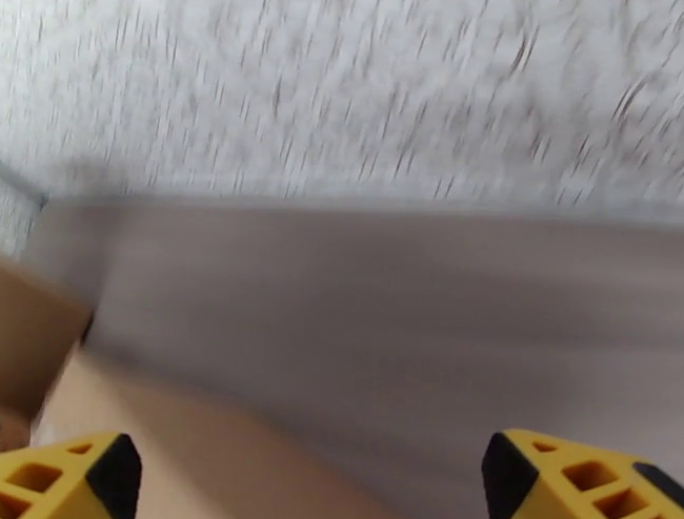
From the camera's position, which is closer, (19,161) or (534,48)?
(534,48)

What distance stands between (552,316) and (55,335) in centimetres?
47.6

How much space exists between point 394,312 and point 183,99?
23.9cm

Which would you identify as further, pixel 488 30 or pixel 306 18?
pixel 306 18

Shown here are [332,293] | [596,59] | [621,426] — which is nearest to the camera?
[596,59]

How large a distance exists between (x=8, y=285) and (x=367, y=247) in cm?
35.4

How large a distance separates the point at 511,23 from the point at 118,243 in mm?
471

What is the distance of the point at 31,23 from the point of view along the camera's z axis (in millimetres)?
256

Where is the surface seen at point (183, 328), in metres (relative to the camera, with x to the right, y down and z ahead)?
(-0.143, 0.064, 0.379)

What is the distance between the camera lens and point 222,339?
0.356 meters

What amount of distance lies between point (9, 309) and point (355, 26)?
41.2 centimetres

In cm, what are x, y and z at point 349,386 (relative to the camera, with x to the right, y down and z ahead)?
(0.6, 8.7, 29.6)

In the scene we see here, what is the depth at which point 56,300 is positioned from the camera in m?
0.395

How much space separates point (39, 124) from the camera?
1.401 ft

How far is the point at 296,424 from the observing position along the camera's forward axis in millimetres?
298

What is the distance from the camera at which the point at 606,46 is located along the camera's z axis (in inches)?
6.95

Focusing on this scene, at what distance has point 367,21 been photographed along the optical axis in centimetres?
21.9

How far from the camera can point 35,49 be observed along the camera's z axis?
0.291 m

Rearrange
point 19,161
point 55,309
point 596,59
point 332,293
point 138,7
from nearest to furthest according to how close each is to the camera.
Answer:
point 596,59 < point 138,7 < point 332,293 < point 55,309 < point 19,161

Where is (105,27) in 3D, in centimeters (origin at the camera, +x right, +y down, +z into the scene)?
(-17.5, -17.3, 25.9)

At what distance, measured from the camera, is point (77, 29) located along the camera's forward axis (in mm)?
263

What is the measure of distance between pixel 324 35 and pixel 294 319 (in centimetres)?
20.7

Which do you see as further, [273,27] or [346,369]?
[346,369]
